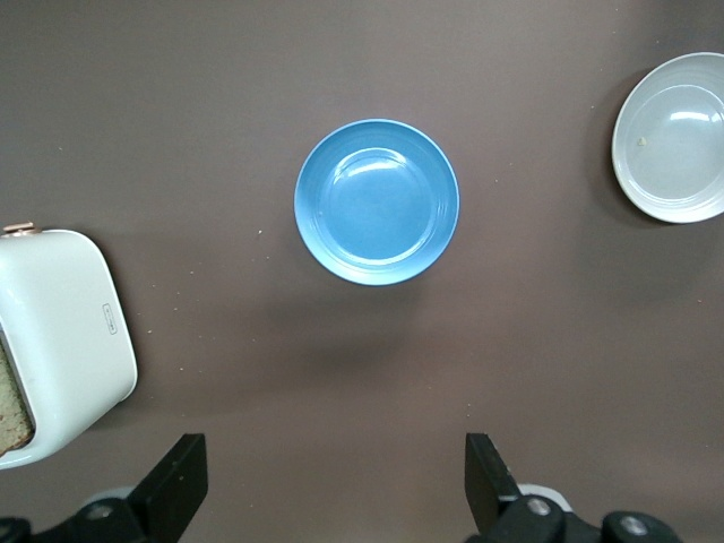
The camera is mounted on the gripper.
Could you estimate how far the spot at pixel column 37, row 463 is from the camera?
(A) 1088mm (B) 183mm (C) 332mm (D) 601mm
D
how far is the spot at pixel column 429, row 406 from the spot at pixel column 214, row 378 in real life
(A) 36mm (B) 73mm (C) 294mm (D) 146mm
C
Tell me how far into the scene the spot at pixel column 214, row 378 sits, measured from the camera.
(A) 587mm (B) 2044mm (C) 1095mm
A
How far are the spot at pixel column 207, row 379 and the spot at pixel column 290, row 463 from each other?
(A) 117mm (B) 165mm
B
